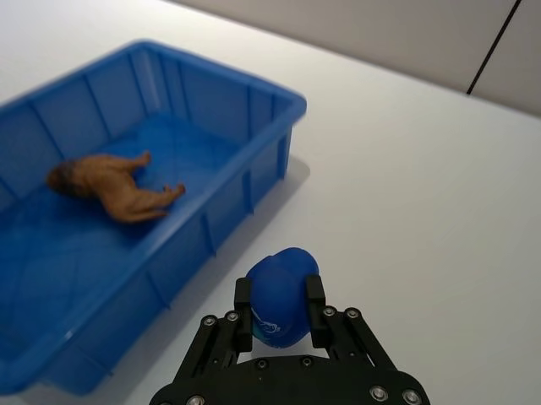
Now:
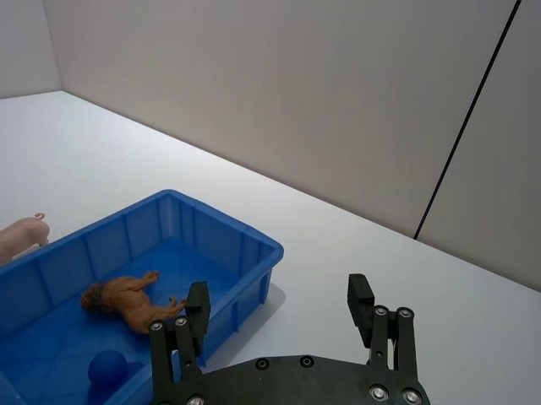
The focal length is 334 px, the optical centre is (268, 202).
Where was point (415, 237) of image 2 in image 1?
[469, 92]
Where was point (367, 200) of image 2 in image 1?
[407, 49]
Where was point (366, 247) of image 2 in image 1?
[407, 108]
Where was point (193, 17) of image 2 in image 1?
out of view
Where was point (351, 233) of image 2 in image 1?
[387, 93]
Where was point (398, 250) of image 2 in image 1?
[449, 109]
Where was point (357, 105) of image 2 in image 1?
out of view
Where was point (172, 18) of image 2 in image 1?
out of view
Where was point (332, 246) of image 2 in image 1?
[364, 110]
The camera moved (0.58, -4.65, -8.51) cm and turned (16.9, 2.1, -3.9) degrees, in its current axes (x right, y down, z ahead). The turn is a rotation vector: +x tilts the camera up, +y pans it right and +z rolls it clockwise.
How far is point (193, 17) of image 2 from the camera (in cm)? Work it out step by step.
In image 1: out of view, so can't triangulate
Depth ≈ 58.2 cm
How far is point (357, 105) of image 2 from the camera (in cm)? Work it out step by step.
In image 1: out of view, so can't triangulate
Depth ≈ 47.8 cm
